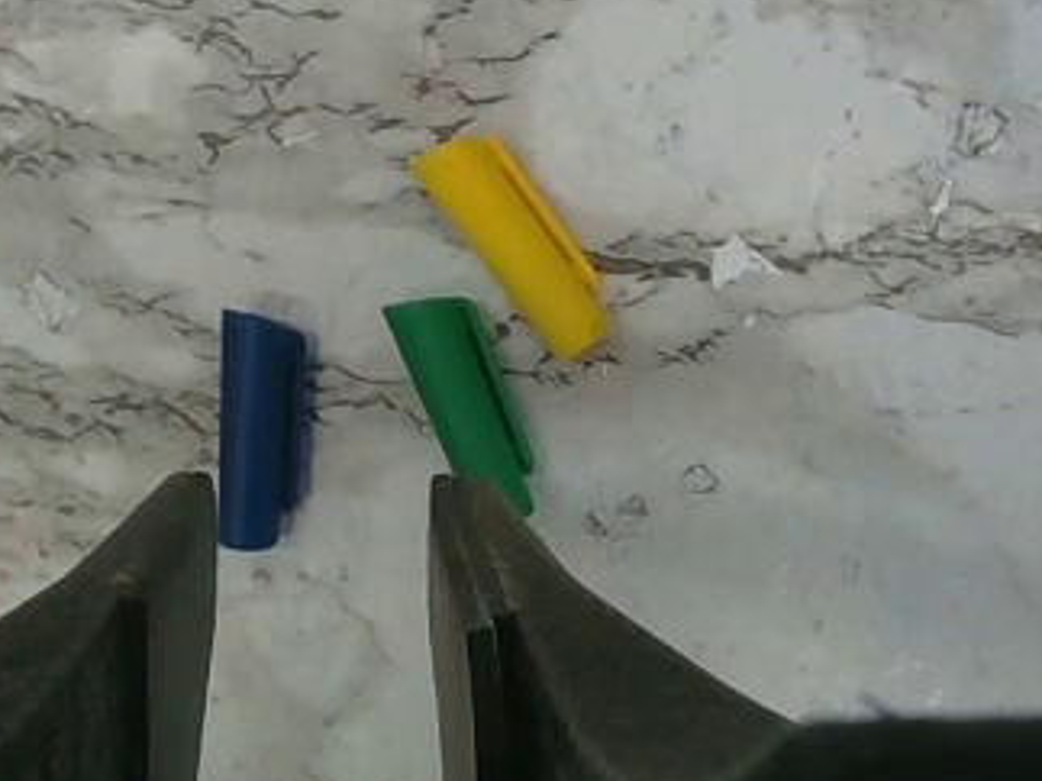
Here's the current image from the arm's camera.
To widen the gap between the blue cap seen at 262,417 and the green cap seen at 443,334 by nudging only the green cap seen at 443,334, which side of the green cap seen at 443,334 do you touch, right or left, in the camera's view?
Left.
If the robot clears objects from right to left in the image, which does it pick first, the green cap seen at 443,334 or the blue cap seen at 262,417?
The green cap.
